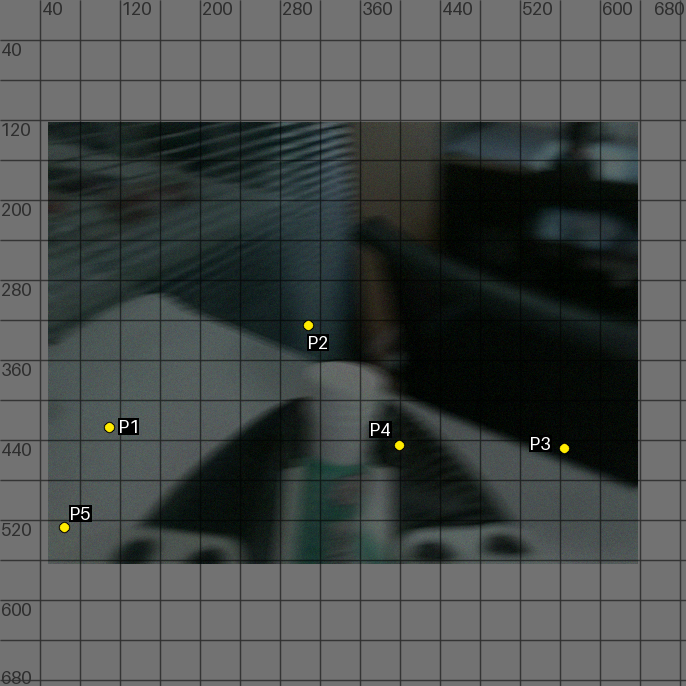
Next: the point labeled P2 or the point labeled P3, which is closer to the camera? the point labeled P3
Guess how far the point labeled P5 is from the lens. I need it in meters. 0.384 metres
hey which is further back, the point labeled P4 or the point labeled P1 the point labeled P1
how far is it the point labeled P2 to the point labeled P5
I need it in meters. 0.816 metres
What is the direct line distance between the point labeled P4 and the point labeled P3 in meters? 0.485 metres
